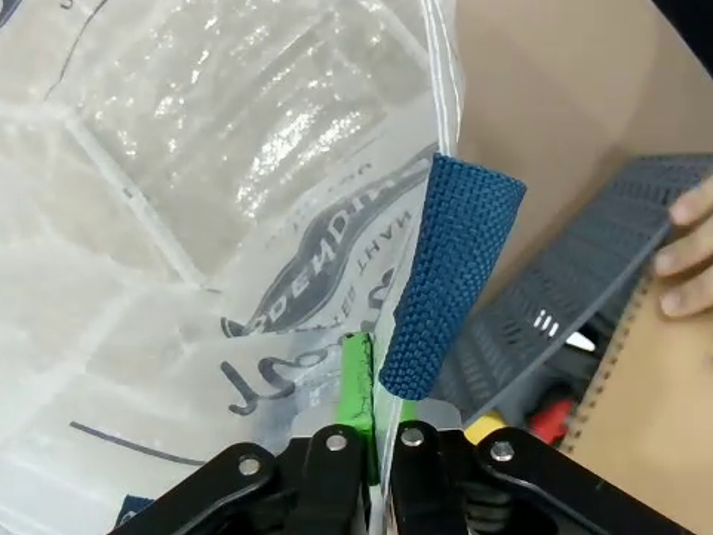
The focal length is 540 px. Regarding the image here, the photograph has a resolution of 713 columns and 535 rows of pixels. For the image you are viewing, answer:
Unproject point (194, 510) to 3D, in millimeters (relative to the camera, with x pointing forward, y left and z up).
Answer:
(85, 28, -43)

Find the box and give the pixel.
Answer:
(692,476)

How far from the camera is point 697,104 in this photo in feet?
1.16

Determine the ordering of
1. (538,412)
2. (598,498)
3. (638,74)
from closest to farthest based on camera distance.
(598,498), (638,74), (538,412)

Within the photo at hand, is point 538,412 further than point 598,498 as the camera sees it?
Yes

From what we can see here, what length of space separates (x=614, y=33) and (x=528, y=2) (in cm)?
7.2

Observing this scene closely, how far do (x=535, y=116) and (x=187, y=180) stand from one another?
24.2 cm

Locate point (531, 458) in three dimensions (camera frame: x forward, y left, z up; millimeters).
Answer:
(94, -33, -36)

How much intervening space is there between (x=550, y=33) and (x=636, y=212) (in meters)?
0.14

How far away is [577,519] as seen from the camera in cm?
7.9

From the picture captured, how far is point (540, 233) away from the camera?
0.38 metres

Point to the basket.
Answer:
(589, 283)

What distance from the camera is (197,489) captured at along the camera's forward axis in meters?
0.09

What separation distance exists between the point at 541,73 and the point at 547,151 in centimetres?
5.6

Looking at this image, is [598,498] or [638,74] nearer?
[598,498]

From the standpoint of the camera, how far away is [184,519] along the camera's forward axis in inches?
3.27

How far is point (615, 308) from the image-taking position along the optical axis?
382 millimetres

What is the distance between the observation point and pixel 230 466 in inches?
3.80

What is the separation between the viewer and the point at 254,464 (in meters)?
0.10
